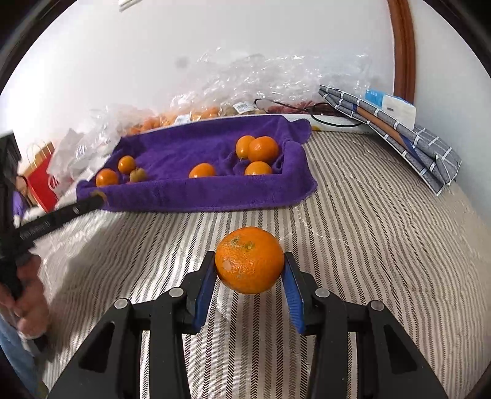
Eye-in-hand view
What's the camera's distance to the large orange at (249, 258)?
I'd say 0.095 m.
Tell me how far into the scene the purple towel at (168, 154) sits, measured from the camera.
About 0.317 m.
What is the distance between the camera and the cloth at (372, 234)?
Approximately 0.153 m.
